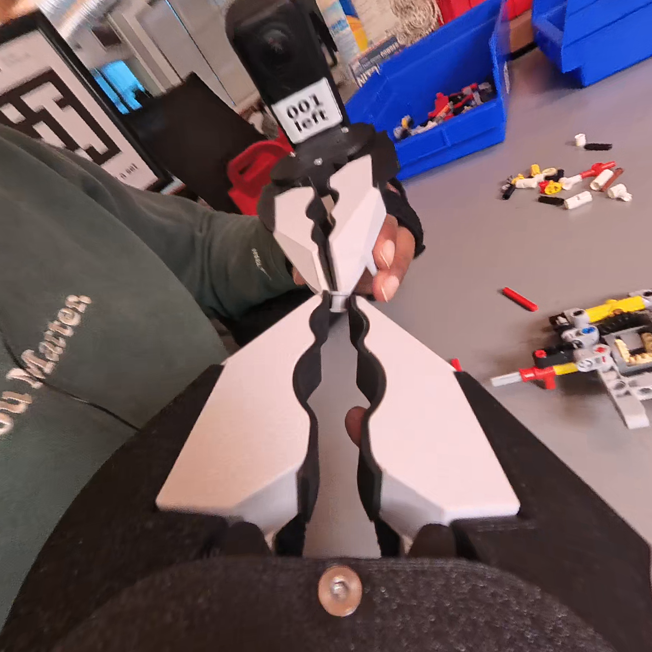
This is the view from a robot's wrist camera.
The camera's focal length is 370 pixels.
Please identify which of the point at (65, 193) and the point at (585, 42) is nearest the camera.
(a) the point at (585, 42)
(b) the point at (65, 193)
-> b
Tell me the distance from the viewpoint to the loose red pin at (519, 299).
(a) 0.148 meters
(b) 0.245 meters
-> b
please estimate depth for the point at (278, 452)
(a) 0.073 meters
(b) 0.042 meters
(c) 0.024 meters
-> a
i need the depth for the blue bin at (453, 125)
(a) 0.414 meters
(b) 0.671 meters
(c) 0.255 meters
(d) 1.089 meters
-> a
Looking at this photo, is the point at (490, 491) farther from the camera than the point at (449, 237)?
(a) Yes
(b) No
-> b
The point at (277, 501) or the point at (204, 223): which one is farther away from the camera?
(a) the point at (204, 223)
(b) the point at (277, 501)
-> a
